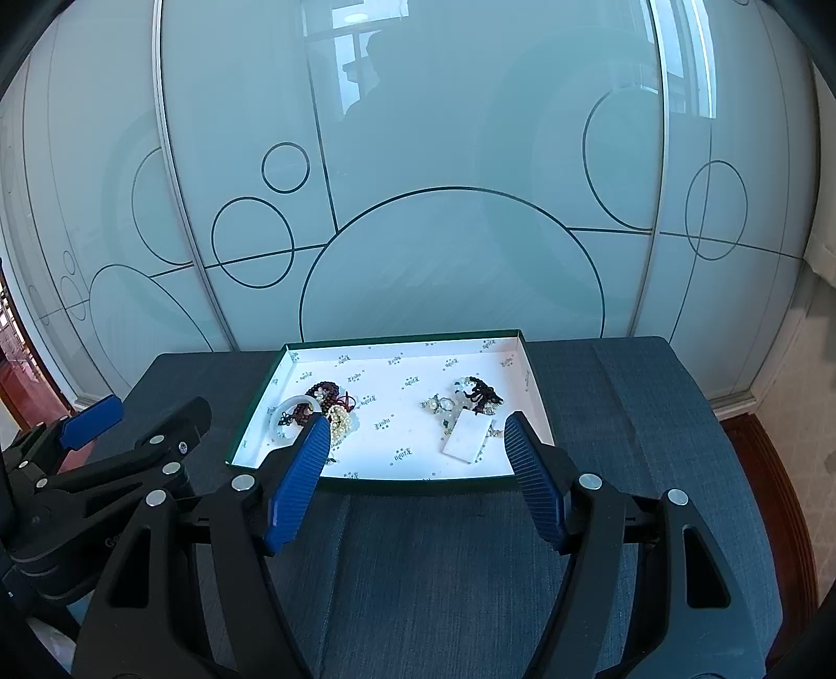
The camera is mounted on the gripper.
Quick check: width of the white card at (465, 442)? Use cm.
About 3.5 cm.
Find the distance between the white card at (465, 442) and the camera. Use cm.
About 31.3 cm.
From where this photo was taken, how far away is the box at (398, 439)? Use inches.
About 13.0 in.
